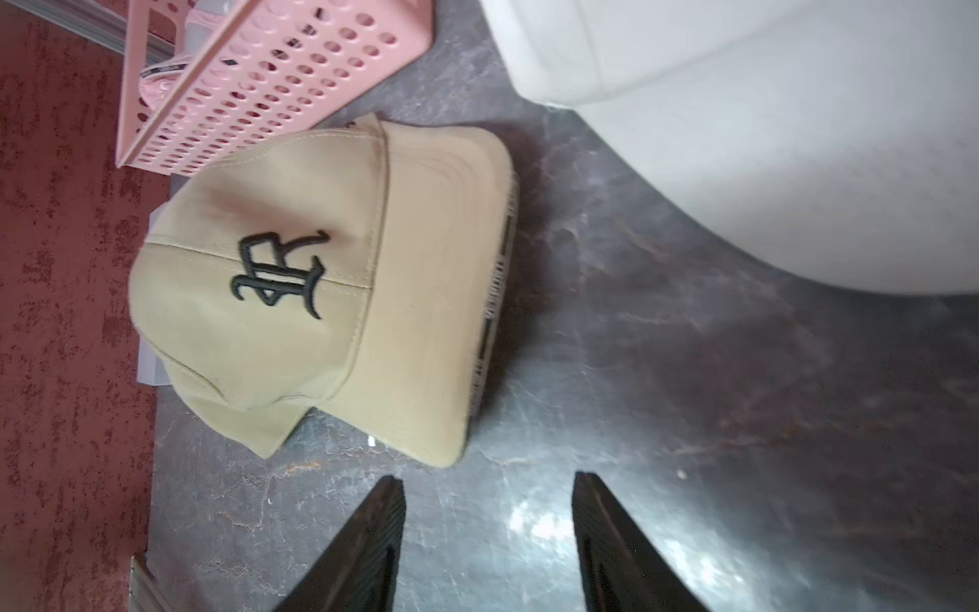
[request] Give the end-effector-frame move to the white cap at x=768, y=133, all three parts.
[reply] 8.3 centimetres right; 8.3 centimetres up; 4.9 centimetres forward
